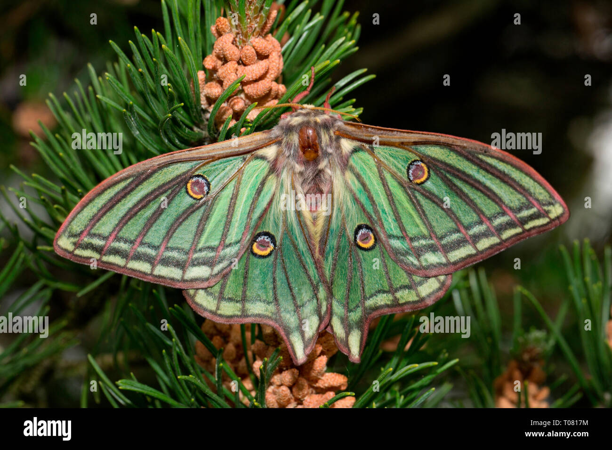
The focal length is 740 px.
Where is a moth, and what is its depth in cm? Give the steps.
Position in the image: (311, 225)
Edges: (54, 243), (564, 206)
Span in the image = √((564 - 54)² + (243 - 206)²) = 511 px
Real span ≈ 8.5 cm
Depth = focal length · real span / span in the image = 740 · 8.5 / 511 = 12.3 cm
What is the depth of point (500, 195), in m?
0.121
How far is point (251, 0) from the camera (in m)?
0.116
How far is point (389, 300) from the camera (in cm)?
12.3
